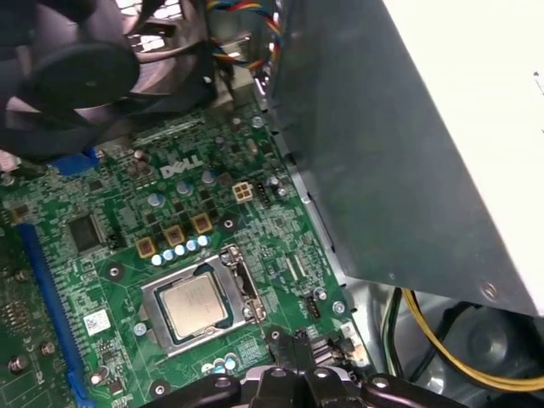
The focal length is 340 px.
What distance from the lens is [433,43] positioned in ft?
0.281

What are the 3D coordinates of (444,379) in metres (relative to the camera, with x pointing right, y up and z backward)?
(0.116, -0.116, -0.224)

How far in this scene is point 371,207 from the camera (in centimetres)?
14.4

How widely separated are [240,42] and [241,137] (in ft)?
0.189

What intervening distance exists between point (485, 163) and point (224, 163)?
6.42 inches

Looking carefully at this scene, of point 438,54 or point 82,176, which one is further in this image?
point 82,176

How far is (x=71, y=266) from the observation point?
0.666 feet

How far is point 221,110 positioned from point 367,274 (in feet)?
0.420

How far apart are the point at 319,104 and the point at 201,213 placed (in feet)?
0.325

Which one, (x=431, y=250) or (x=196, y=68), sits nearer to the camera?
(x=431, y=250)

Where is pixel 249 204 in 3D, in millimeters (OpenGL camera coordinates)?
(-15, 2, -218)

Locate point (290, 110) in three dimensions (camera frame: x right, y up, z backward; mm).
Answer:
(11, 57, -199)

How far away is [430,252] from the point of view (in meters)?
0.114

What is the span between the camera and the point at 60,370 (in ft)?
0.584

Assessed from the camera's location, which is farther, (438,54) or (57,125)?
(57,125)

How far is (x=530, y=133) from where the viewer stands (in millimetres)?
84

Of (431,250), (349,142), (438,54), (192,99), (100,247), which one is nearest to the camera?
(438,54)

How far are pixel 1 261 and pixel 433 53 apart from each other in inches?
8.16

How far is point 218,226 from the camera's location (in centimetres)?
21.5

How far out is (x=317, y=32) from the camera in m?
0.127

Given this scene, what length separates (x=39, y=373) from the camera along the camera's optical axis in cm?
16.2

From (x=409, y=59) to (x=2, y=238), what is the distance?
8.12 inches

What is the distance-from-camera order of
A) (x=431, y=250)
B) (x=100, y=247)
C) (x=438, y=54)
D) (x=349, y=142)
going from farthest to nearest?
(x=100, y=247) → (x=349, y=142) → (x=431, y=250) → (x=438, y=54)
